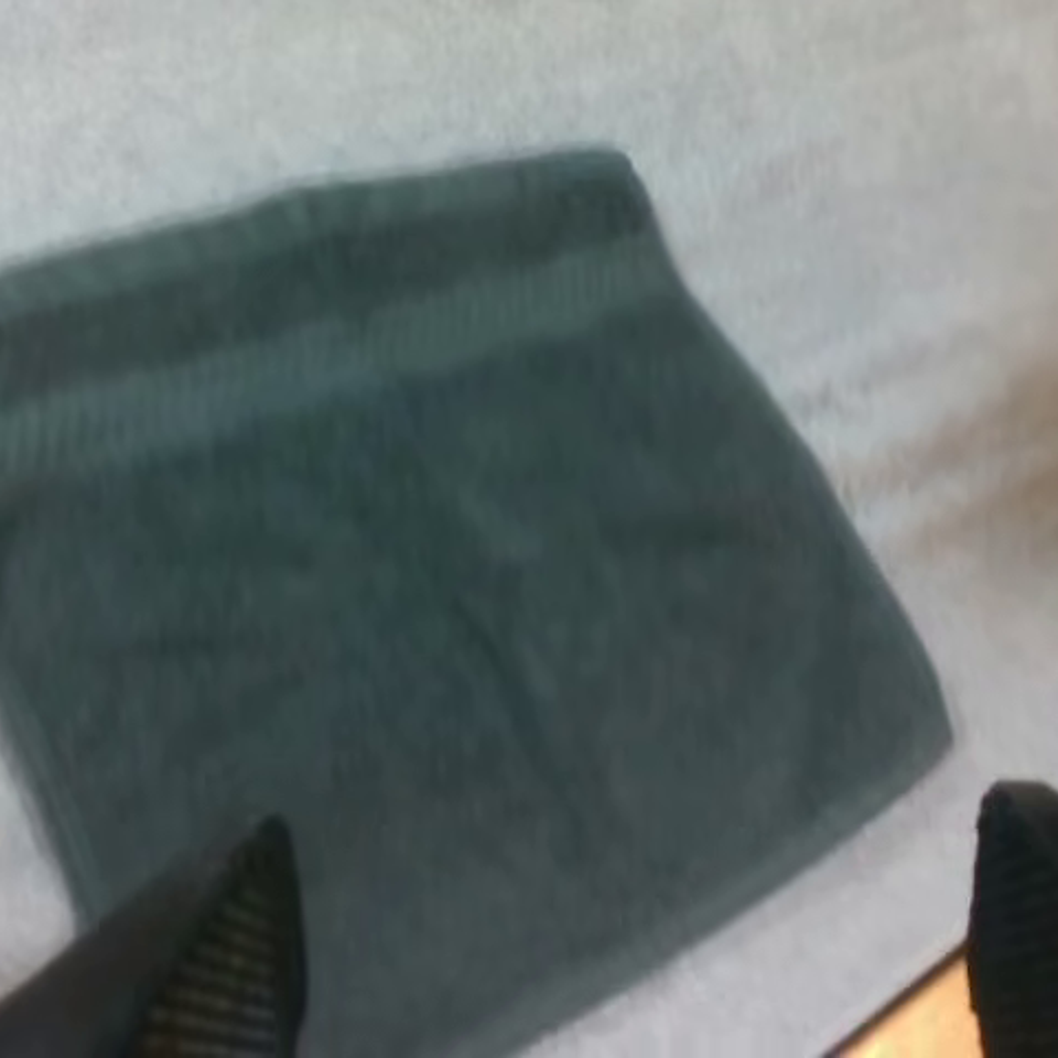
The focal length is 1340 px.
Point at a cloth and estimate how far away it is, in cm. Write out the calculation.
Pixel: (369, 512)
Edges: (254, 207), (597, 1000)
Apparent size = √((597 - 254)² + (1000 - 207)²) = 864 px
True size ≈ 27.5 cm
Distance from the camera = focal length × true size / apparent size = 1340 × 27.5 / 864 = 42.7 cm
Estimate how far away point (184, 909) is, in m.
0.085
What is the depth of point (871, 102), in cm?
58.1
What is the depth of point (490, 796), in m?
0.413
